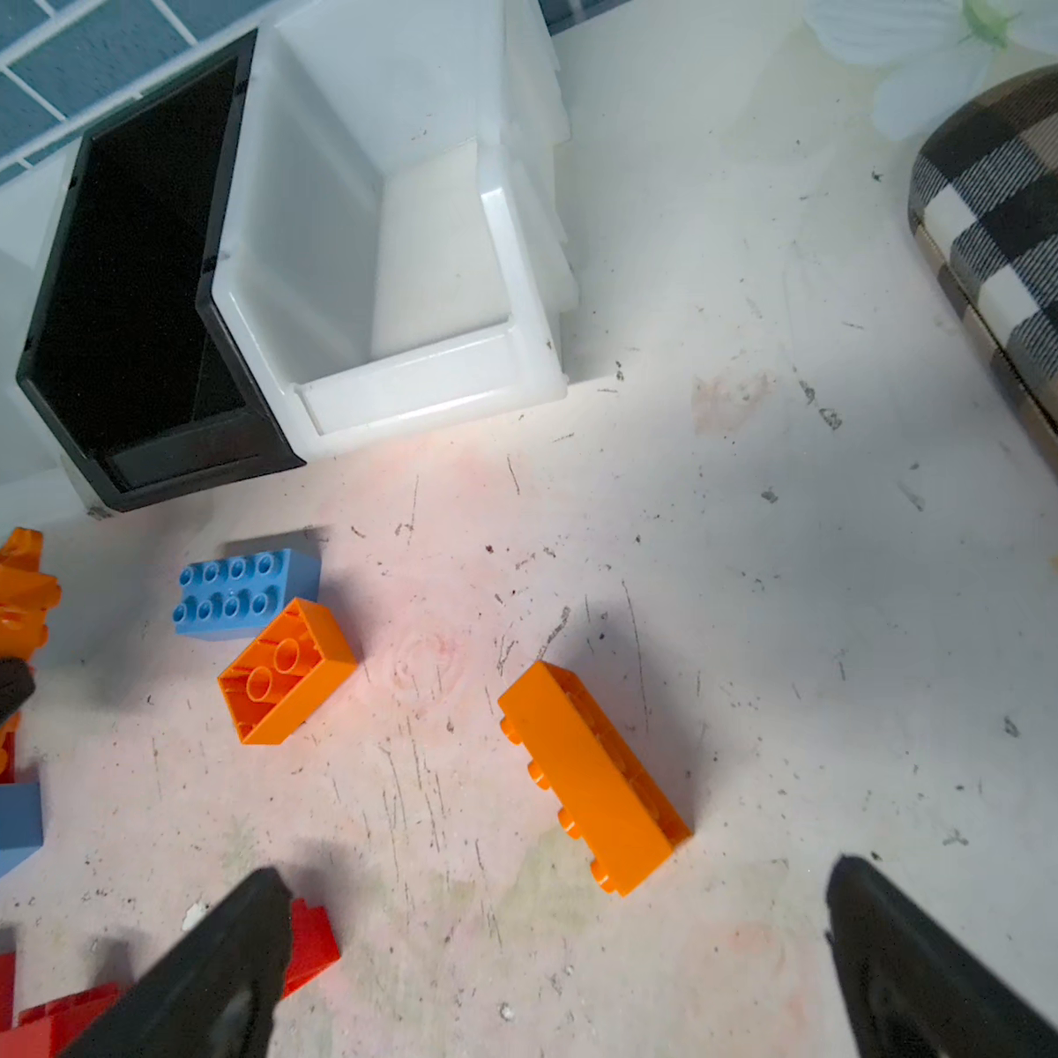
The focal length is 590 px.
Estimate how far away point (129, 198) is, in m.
0.32
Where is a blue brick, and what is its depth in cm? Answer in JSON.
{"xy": [238, 592], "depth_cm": 26.5}
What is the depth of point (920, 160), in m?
0.19
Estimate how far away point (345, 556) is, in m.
0.27
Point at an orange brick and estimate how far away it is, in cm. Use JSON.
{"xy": [584, 765], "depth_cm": 17.4}
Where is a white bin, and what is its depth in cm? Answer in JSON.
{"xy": [391, 284], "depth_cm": 30.4}
